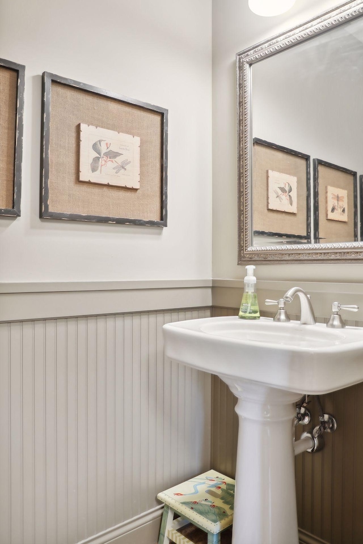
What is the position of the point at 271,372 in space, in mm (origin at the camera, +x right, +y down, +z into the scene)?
(208, 231, 945)

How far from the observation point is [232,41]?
1.67 metres

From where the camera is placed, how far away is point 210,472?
169 cm

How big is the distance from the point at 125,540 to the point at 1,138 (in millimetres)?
1393

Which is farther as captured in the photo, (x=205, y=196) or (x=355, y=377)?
(x=205, y=196)

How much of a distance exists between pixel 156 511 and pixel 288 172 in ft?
4.40

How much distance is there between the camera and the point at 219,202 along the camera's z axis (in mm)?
1727

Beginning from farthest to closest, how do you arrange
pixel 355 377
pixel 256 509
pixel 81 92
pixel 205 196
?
pixel 205 196
pixel 81 92
pixel 256 509
pixel 355 377

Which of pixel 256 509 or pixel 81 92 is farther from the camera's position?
pixel 81 92

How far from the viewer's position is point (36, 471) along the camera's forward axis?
4.12 feet

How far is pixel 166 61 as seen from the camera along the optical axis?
1.60 meters

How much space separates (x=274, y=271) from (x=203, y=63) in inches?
37.0

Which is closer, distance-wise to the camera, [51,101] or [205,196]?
[51,101]

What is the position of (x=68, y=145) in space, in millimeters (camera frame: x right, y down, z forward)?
(-364, -410, 1329)

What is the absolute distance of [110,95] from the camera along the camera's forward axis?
1412mm

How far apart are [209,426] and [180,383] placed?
270 mm

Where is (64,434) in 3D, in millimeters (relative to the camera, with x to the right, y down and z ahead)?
(-373, 520, 1316)

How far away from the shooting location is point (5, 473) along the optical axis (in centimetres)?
120

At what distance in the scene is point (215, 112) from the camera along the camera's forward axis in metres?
1.75

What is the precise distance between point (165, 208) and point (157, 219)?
0.05 meters

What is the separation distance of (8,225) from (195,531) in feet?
4.05

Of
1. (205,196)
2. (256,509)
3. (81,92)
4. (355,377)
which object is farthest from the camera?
(205,196)

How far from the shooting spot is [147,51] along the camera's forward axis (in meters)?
1.54
